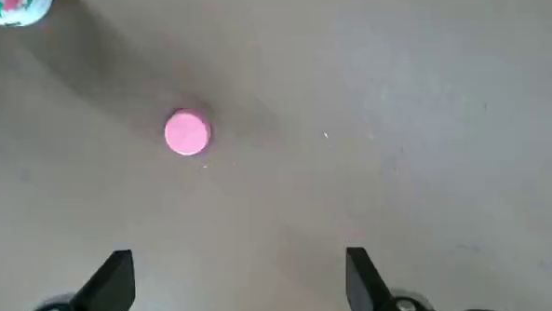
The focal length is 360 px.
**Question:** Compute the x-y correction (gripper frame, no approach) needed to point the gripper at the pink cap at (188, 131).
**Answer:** It's 5.8 centimetres left and 2.9 centimetres up.

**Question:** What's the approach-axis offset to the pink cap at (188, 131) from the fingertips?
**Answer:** Roughly 16.9 centimetres.

